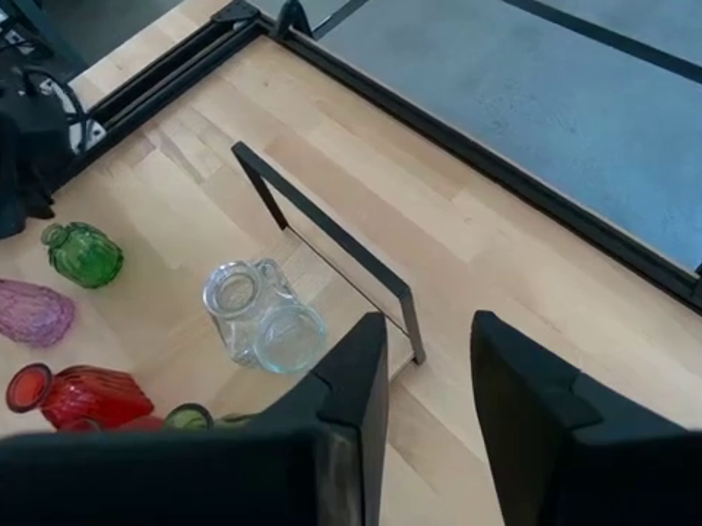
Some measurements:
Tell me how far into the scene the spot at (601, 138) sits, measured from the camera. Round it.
1.50 meters.

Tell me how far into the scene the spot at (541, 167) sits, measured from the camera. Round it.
1.49 meters.

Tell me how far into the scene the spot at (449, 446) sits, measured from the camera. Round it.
0.42 meters.

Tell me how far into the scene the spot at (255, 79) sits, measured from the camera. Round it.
0.71 meters.

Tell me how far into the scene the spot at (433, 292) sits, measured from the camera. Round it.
0.49 meters.

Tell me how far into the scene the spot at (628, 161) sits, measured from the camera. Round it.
1.44 meters.

